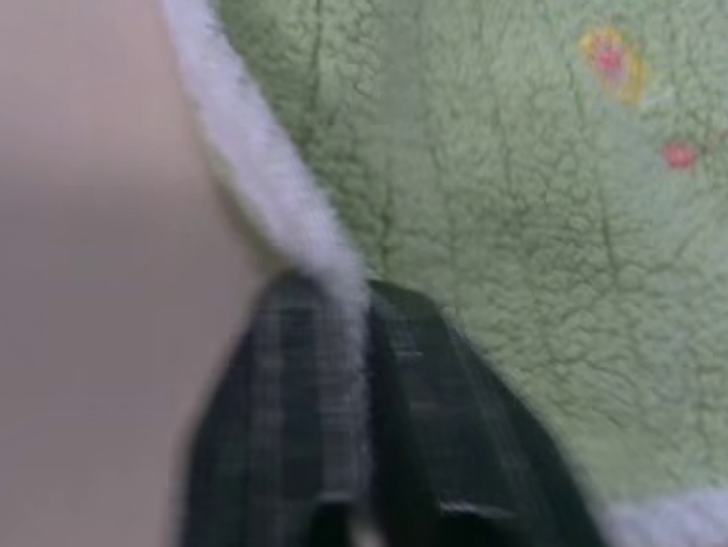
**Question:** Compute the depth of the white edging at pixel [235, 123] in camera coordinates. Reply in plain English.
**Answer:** That's 0.094 m.

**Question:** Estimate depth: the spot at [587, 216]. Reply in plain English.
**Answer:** Around 0.111 m.

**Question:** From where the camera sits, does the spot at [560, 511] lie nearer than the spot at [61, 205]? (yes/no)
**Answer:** Yes

